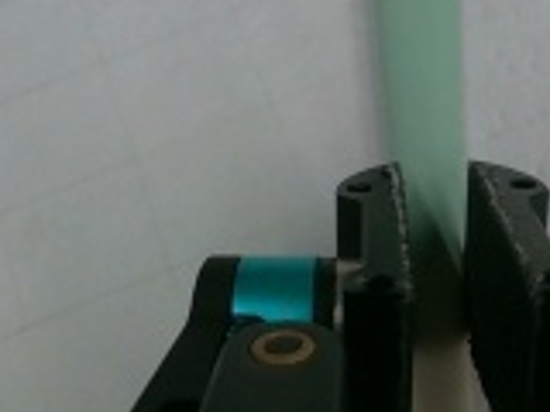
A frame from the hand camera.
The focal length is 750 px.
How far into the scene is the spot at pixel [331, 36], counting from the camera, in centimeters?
12.6 cm
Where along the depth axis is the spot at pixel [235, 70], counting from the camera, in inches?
5.0 in
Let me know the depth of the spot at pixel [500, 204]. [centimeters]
8.3 cm
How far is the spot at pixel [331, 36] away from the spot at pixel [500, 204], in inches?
2.1 in
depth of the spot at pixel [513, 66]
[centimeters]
11.8 cm
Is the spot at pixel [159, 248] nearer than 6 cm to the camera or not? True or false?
false
